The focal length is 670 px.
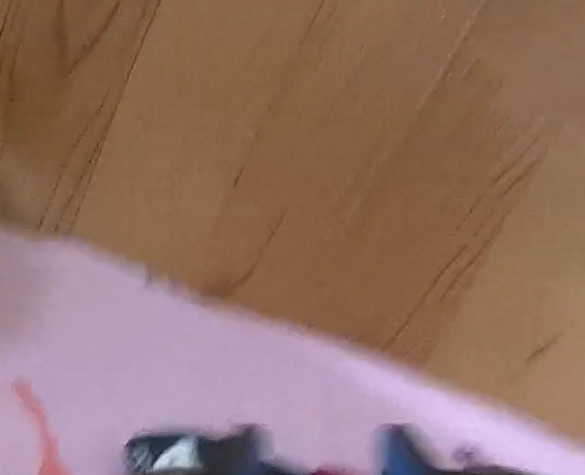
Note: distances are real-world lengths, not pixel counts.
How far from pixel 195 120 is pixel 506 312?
0.853 ft

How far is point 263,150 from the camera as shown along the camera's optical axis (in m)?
0.414

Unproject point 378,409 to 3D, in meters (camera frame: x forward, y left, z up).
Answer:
(0.414, -0.055, -0.110)

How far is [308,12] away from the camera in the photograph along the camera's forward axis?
379 millimetres

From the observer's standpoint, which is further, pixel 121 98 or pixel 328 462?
pixel 121 98

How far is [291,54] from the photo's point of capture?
0.390m

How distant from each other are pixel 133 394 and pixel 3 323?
8.0cm

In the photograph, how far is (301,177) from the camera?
42.3 cm

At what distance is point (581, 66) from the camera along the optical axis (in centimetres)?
40.2

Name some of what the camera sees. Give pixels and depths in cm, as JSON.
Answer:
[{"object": "wooden board", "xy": [283, 14], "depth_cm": 37.9}]

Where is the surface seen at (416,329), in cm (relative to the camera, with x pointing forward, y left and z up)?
(47.0, -8.9, -6.6)

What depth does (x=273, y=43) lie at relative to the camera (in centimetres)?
38.6

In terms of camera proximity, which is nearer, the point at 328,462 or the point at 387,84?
the point at 328,462

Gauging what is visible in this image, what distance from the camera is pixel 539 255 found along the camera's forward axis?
1.495 feet

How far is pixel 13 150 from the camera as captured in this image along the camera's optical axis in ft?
1.310

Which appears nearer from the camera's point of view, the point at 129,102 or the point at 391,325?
the point at 129,102

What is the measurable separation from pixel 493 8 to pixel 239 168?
0.188 metres

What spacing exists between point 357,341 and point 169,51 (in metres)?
0.238
